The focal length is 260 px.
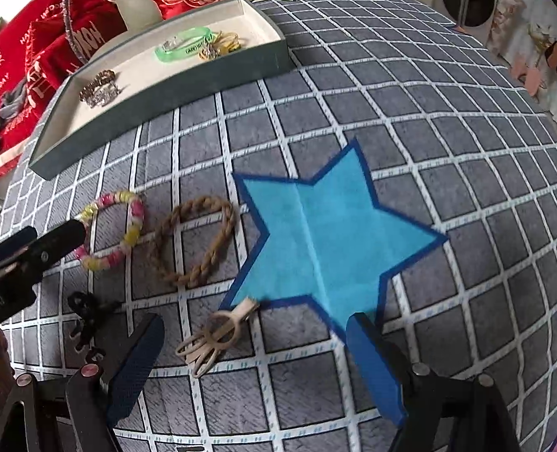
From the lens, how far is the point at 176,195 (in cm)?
16.5

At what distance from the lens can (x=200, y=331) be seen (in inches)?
4.98

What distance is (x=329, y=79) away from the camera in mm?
194

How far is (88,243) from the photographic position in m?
0.161

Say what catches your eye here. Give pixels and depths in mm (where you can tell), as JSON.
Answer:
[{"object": "brown ring", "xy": [193, 240]}, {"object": "black clip", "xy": [89, 309], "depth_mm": 123}, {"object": "bracelet", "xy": [114, 230]}, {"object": "beige hair clip", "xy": [215, 337], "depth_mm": 123}]

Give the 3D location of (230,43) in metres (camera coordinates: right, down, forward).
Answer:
(-0.045, -0.198, 0.224)

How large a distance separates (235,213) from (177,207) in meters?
0.039

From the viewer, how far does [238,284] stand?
135mm

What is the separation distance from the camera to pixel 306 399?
0.351ft

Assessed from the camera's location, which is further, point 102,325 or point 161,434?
point 102,325

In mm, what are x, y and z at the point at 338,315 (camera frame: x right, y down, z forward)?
(31, 44, 123)

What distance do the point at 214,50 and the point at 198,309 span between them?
0.816ft

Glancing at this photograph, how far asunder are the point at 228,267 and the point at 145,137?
0.479 ft

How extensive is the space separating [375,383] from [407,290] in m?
0.062

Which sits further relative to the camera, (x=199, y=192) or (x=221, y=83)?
(x=221, y=83)

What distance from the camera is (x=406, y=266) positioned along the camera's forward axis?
5.04 inches

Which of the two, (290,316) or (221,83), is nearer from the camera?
(290,316)

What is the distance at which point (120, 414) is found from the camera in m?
0.053
